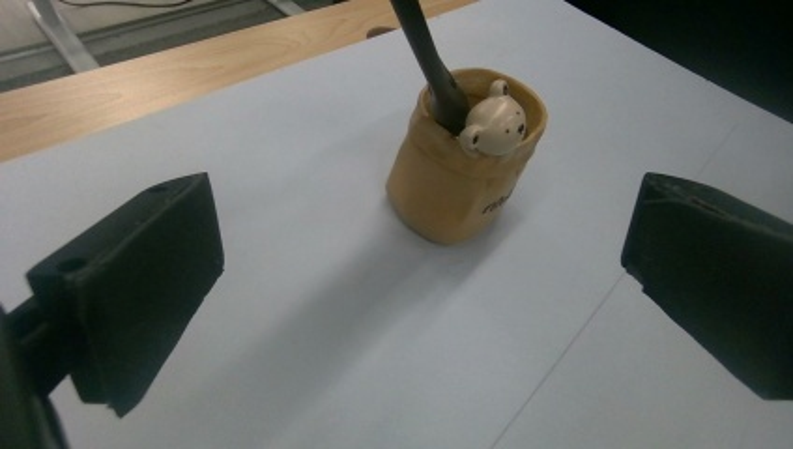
Operator: Any idea how wide the small bear at <494, 133> is? Give it in centimetres. Leave out the unit.
Robot: 2.7
Operator: Check which of the small bear at <494, 133> and the tan cup at <449, 188> is farther from the camera.
Robot: tan cup
Operator: how far is it the tan cup at <449, 188> to the small bear at <494, 133>
Give it in centimetres. Leave out the unit.
Robot: 4.7
